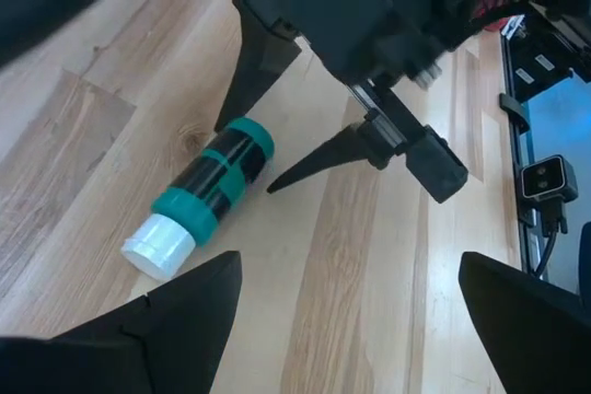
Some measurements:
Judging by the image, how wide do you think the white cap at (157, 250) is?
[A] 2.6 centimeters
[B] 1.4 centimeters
A
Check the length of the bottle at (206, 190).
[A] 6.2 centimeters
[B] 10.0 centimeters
B
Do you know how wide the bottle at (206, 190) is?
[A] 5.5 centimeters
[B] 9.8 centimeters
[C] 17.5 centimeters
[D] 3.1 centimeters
D
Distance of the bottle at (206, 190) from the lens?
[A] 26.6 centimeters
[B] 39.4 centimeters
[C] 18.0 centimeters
C
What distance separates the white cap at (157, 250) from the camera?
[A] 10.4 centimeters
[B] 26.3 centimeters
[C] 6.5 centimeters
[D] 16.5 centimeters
D
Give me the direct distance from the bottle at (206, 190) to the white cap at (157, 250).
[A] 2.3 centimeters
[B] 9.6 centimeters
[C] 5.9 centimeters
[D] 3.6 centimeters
D
